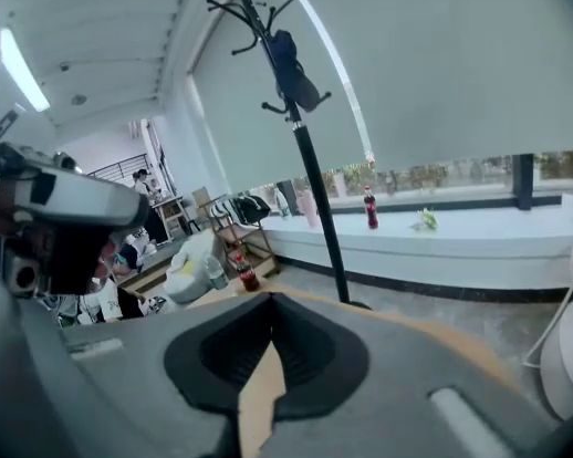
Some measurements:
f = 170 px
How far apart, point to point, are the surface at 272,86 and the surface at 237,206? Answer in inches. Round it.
38 inches

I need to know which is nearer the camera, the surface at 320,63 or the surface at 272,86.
the surface at 320,63

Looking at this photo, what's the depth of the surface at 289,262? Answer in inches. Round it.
62 inches

